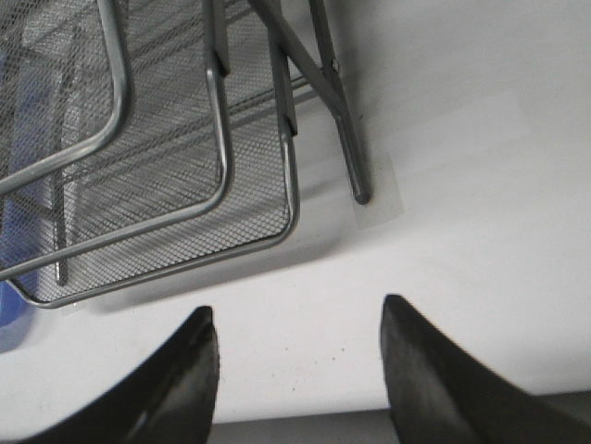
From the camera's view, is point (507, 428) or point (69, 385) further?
point (69, 385)

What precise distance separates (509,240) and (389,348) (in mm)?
165

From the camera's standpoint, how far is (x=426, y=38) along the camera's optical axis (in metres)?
0.292

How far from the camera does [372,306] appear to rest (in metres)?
0.266

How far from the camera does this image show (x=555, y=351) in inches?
8.63

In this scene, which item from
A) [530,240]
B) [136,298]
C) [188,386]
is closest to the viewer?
[188,386]

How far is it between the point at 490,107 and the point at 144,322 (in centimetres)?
28.1

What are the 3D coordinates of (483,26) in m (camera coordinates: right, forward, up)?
(0.113, 0.275, 0.118)

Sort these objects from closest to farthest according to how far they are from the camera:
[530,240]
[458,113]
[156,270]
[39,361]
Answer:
[530,240] < [458,113] < [156,270] < [39,361]

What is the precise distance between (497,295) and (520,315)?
0.014 m

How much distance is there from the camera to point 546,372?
0.219m

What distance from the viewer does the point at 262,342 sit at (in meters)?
0.295

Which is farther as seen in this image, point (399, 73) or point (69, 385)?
point (69, 385)

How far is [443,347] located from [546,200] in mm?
183

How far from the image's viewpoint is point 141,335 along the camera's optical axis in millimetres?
349

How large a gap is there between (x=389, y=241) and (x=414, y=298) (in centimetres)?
3.6

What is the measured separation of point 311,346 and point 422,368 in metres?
0.203

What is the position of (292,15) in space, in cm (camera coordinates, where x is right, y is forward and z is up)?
(-0.2, 34.9, 15.9)

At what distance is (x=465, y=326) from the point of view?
240 mm

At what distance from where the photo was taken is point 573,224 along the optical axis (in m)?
0.227

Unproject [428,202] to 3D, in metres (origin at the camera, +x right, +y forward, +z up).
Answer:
(0.077, 0.265, 0.011)

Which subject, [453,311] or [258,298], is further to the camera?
[258,298]

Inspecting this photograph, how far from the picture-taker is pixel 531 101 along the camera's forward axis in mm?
251
